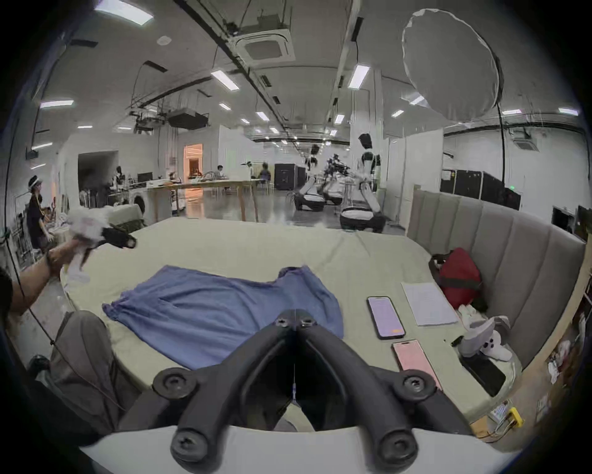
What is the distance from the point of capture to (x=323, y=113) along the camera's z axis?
6.99m

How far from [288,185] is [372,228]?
20.882ft

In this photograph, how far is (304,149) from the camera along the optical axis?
767.3 cm

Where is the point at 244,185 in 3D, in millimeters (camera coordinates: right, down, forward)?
(-617, -620, 1963)

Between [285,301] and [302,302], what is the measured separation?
4.5cm

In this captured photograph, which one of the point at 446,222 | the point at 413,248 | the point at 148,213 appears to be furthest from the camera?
the point at 148,213

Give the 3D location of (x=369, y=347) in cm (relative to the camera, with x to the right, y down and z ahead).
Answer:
(16.6, 25.1, 32.3)

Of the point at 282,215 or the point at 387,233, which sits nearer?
the point at 387,233

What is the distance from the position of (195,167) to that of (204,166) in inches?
19.03

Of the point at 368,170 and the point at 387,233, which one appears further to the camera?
the point at 387,233

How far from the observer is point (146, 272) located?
51.5 cm

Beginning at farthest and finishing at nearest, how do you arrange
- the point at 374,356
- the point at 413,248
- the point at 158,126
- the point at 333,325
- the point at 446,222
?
the point at 158,126
the point at 413,248
the point at 446,222
the point at 333,325
the point at 374,356

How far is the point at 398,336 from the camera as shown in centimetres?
33.8

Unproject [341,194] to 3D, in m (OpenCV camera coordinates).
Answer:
(1.325, -1.246, 4.949)

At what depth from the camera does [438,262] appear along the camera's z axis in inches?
22.99

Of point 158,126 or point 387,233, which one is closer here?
point 387,233

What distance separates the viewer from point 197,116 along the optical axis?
16.438 ft

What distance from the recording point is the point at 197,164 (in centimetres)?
643.1

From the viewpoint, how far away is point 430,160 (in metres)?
1.99

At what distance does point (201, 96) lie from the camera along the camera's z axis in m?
5.70

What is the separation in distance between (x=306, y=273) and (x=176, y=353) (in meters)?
0.45

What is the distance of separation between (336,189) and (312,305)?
4.97 m

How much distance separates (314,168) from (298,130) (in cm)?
548.9
